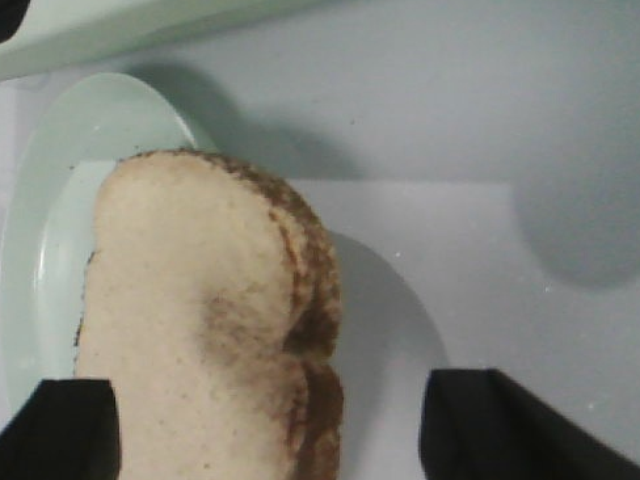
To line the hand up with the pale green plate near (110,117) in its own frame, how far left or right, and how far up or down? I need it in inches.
2.3 in left / 1.2 in up

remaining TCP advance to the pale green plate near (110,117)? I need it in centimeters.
15.2 cm

